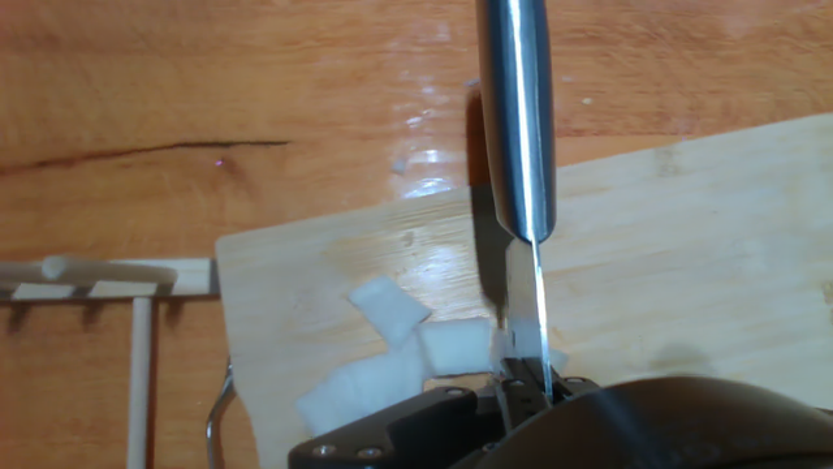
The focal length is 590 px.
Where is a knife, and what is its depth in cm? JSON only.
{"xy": [516, 73], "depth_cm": 17.3}
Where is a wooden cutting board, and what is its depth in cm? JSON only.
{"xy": [690, 246], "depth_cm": 30.6}
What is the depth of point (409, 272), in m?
0.310
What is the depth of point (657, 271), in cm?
30.5
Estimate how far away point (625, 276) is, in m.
0.305
